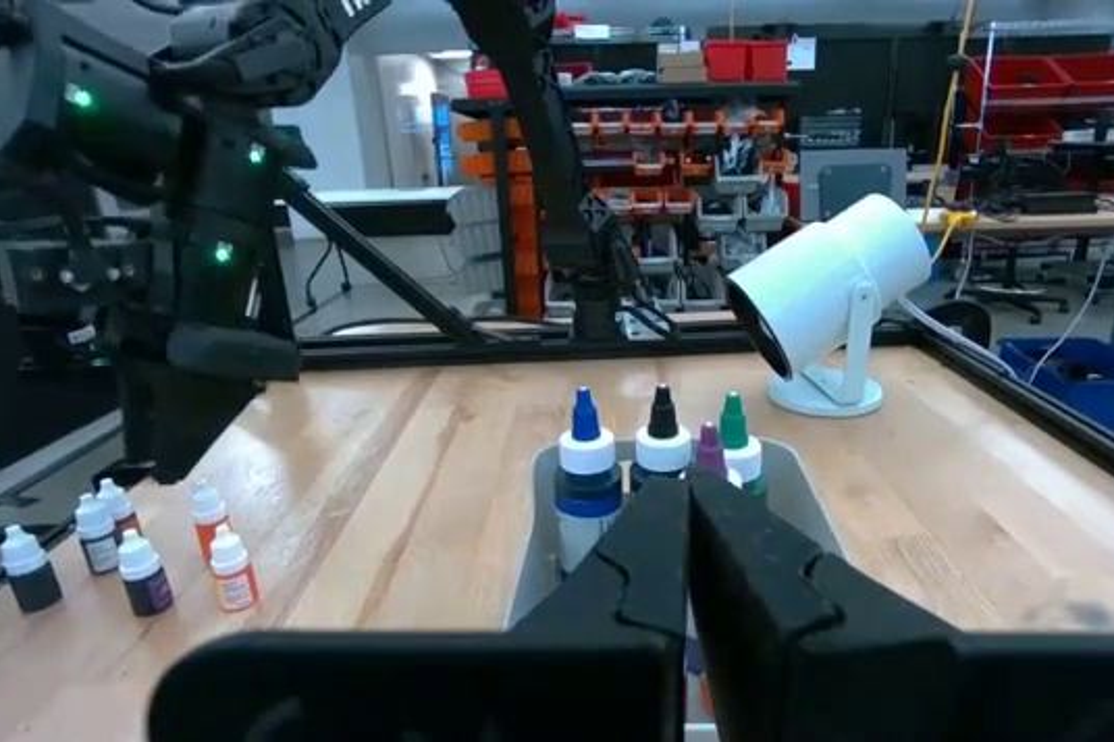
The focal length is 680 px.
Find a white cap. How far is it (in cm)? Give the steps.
Position in the image: (21, 551)
Edges: (7, 526), (30, 573)
Span in the image = √((30 − 7)² + (573 − 526)²) = 52 px
Actual span ≈ 2.9 cm
Depth = focal length × actual span ÷ span in the image = 680 × 2.9 ÷ 52 = 37.9 cm
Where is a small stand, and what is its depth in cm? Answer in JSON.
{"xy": [830, 393], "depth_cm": 60.3}
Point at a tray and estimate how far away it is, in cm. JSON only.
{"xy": [792, 499], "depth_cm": 33.1}
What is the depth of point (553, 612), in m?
0.061
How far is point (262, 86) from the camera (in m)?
0.368
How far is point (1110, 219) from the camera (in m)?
2.260
